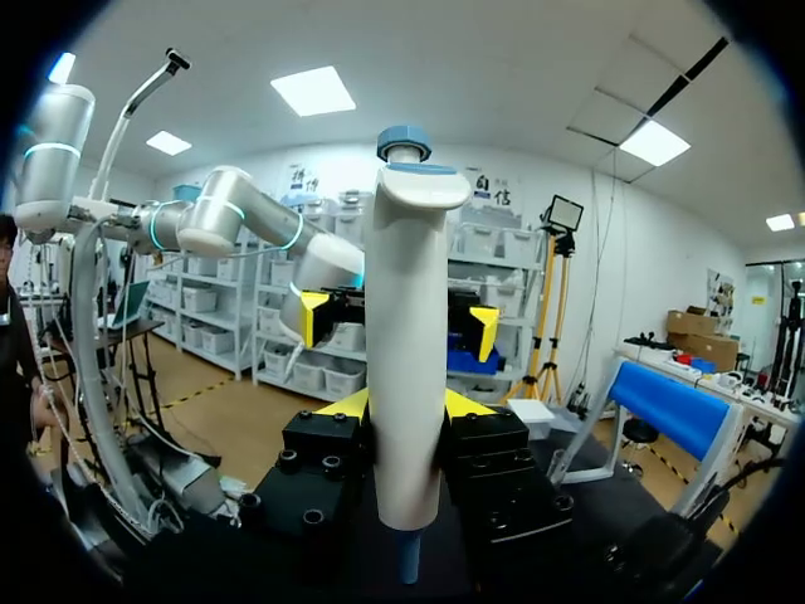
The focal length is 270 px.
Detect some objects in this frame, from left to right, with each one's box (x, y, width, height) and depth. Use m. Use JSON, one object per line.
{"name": "white storage bin", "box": [182, 287, 36, 25], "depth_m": 2.254}
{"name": "white storage bin", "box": [182, 322, 23, 27], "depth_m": 2.298}
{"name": "white storage bin", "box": [186, 257, 33, 20], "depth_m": 2.276}
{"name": "white storage bin", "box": [203, 327, 31, 27], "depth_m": 2.297}
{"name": "white storage bin", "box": [264, 346, 28, 33], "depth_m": 2.149}
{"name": "white storage bin", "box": [270, 260, 24, 26], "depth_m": 2.136}
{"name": "white storage bin", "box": [292, 352, 40, 39], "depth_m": 2.038}
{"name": "white storage bin", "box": [323, 359, 43, 39], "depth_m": 1.995}
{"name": "white storage bin", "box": [328, 322, 37, 29], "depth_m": 2.009}
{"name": "white storage bin", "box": [335, 211, 29, 34], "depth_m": 1.995}
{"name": "white storage bin", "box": [462, 224, 39, 33], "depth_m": 1.878}
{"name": "white storage bin", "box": [482, 283, 41, 34], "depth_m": 1.771}
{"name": "white storage bin", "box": [502, 229, 38, 35], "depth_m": 1.819}
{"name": "white box", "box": [508, 399, 47, 41], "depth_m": 0.557}

